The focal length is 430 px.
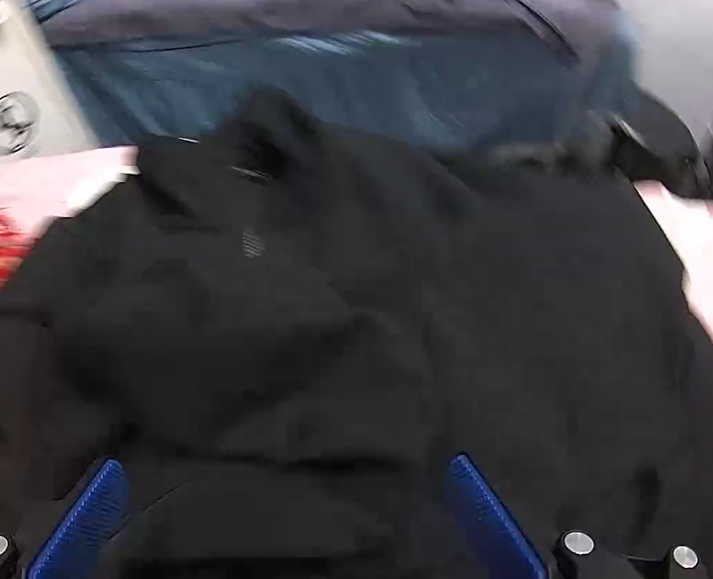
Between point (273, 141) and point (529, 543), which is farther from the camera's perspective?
point (273, 141)

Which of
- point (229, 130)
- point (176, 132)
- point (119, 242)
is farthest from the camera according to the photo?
point (176, 132)

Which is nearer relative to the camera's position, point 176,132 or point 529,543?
point 529,543

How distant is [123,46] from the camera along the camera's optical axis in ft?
2.95

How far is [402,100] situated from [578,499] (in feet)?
2.65

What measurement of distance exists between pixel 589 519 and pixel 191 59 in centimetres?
113.1

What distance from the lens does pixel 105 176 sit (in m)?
0.40

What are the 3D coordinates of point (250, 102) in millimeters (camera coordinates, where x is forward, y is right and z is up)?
(340, -85, 164)

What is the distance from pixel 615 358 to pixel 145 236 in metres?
0.34

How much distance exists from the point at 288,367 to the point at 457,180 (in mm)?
200

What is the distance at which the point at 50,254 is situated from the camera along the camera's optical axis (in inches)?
9.56

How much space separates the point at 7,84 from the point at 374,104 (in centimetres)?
79.5

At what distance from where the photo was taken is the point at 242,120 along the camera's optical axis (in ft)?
1.13

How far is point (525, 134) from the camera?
807mm

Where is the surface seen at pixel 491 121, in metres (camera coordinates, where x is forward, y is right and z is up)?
(0.809, 0.286, 0.345)

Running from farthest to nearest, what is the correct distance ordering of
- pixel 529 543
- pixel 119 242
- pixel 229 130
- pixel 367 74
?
pixel 367 74 > pixel 229 130 > pixel 119 242 > pixel 529 543

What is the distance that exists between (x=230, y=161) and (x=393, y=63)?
574mm

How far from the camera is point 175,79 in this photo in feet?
3.19

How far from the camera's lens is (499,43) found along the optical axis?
2.111 feet

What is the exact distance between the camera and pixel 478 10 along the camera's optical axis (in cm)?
59.9

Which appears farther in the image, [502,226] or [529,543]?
[502,226]

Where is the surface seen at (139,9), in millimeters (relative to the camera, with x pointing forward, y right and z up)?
(801, -493, 720)

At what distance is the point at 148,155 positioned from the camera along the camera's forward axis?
1.033ft
